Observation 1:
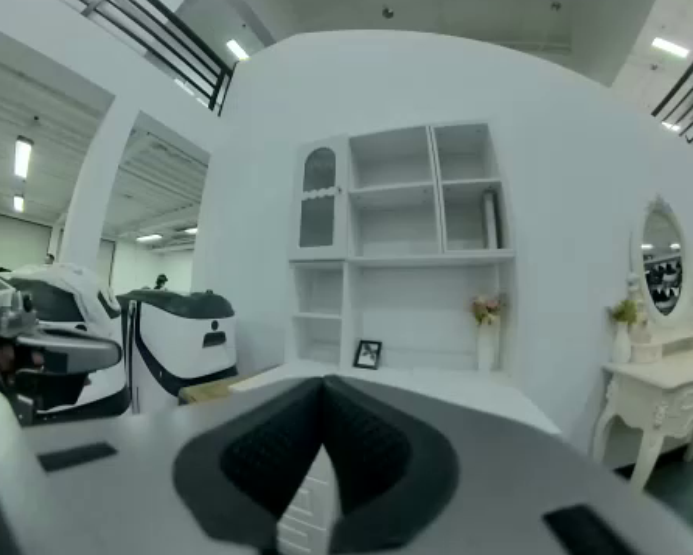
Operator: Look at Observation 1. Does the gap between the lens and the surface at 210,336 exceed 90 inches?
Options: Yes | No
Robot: No
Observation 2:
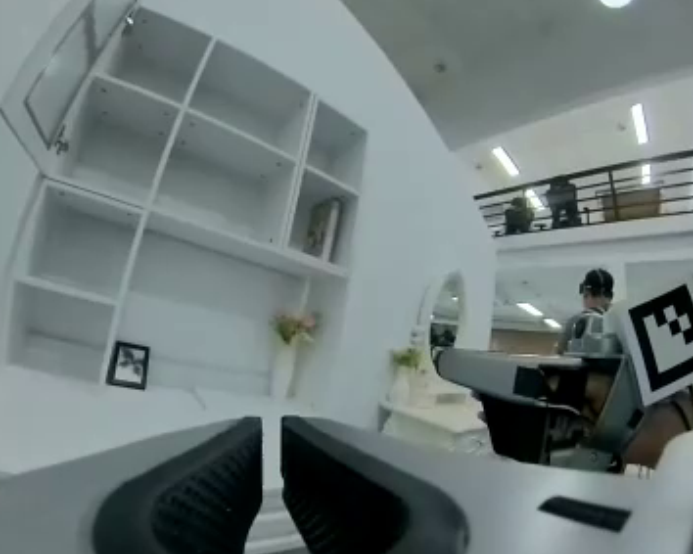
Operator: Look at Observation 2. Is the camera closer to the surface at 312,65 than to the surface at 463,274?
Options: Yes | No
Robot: Yes
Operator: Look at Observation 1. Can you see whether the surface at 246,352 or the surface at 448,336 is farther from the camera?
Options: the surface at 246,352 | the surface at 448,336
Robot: the surface at 246,352
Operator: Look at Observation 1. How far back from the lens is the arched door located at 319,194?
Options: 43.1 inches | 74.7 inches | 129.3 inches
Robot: 43.1 inches
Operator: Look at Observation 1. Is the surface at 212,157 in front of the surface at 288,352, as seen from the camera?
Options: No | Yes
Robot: No
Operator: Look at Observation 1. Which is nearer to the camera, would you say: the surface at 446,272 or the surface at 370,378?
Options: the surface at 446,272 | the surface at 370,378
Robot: the surface at 370,378
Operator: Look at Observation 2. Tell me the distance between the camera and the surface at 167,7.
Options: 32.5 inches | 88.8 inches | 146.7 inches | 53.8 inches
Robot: 32.5 inches
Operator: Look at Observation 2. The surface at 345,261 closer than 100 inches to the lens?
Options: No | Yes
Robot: Yes
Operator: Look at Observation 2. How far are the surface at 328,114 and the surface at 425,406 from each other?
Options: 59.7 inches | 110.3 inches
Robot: 59.7 inches
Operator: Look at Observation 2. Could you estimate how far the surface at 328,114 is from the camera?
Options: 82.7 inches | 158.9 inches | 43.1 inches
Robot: 43.1 inches
